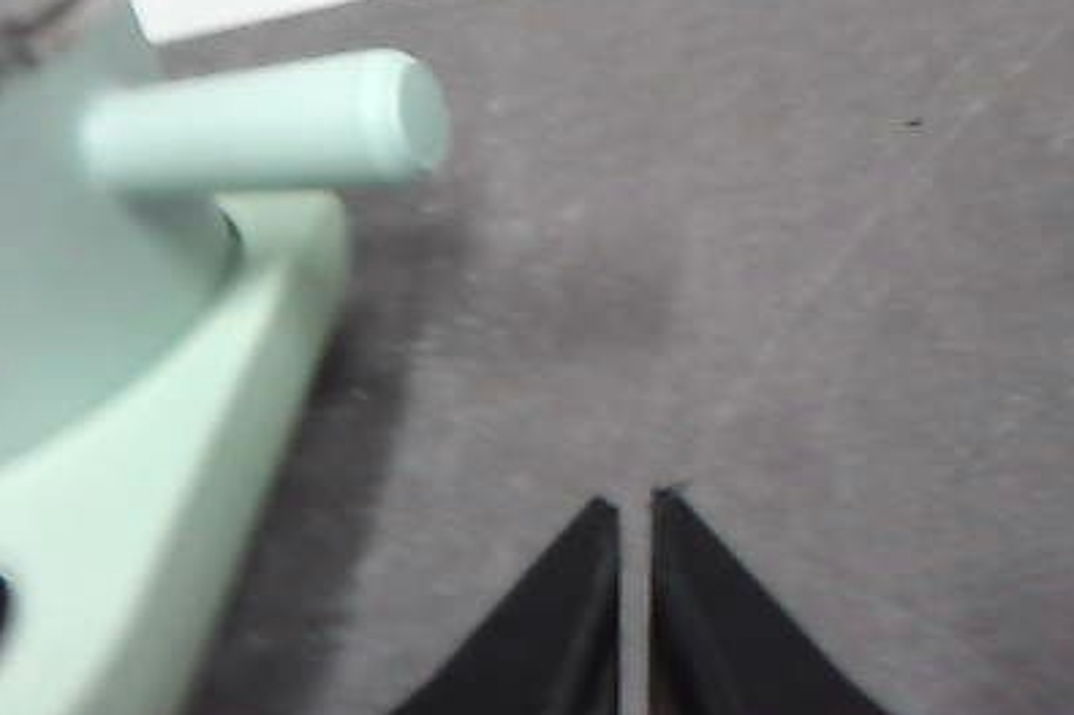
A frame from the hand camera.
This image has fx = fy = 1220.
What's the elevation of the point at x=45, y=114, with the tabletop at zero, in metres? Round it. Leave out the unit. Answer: 0.13
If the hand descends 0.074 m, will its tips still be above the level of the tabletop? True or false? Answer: True
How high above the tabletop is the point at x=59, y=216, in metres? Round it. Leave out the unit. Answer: 0.10
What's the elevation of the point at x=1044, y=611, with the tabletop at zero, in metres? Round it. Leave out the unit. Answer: 0.00
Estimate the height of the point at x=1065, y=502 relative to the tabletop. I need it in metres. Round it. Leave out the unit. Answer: 0.00
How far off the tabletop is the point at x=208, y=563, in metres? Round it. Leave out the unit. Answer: 0.04
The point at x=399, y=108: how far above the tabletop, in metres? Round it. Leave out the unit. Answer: 0.11
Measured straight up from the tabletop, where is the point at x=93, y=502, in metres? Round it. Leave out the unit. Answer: 0.06
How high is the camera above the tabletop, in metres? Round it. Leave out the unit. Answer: 0.22
